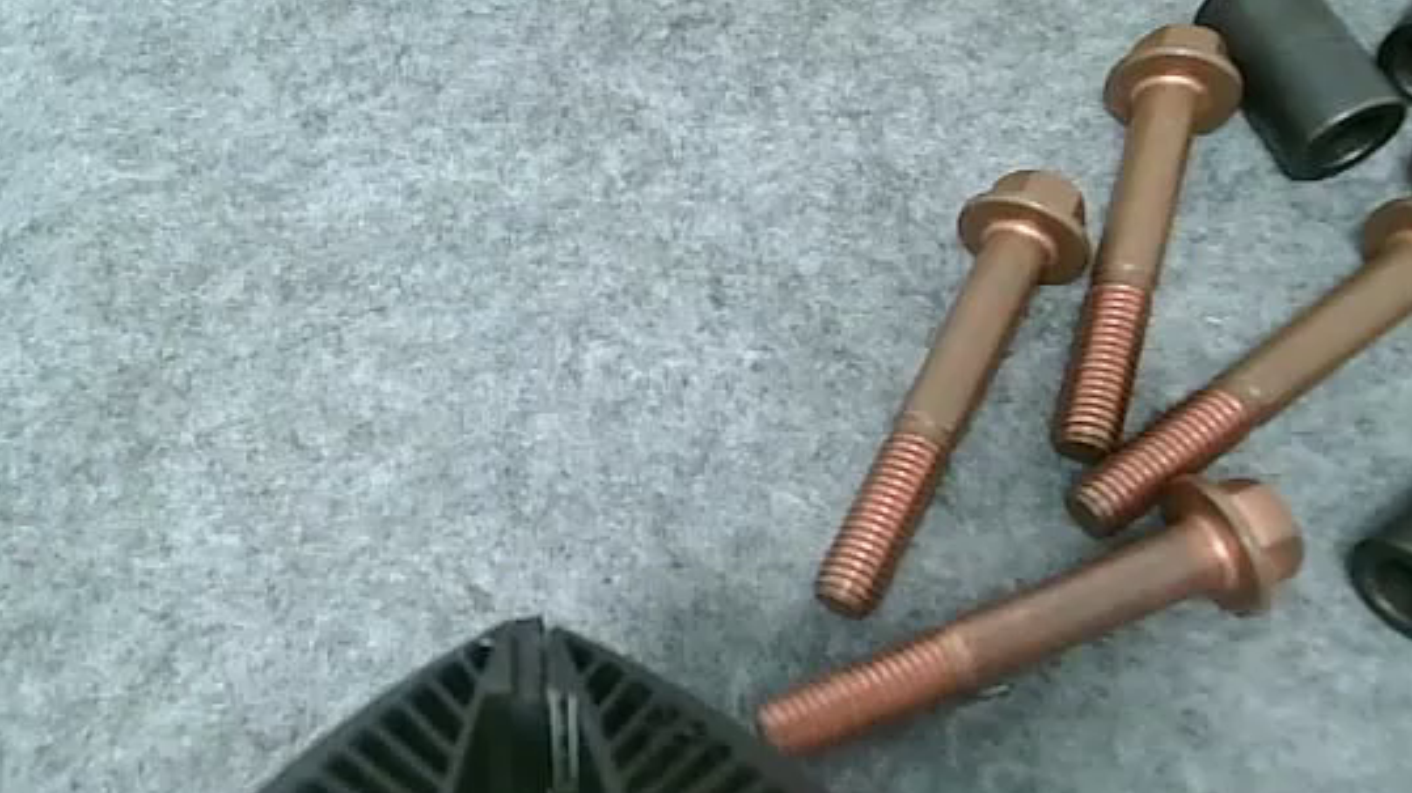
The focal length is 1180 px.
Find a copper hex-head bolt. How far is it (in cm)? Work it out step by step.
Pixel: (1025, 229)
Edge pixels: (818, 573), (1062, 176)
Span in the image = √((1062 − 818)² + (573 − 176)²) = 466 px
Actual span ≈ 7.2 cm
Distance = focal length × actual span ÷ span in the image = 1180 × 7.2 ÷ 466 = 18.2 cm
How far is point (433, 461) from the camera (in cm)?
18.9
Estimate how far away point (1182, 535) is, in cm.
15.9
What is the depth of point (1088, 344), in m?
0.179
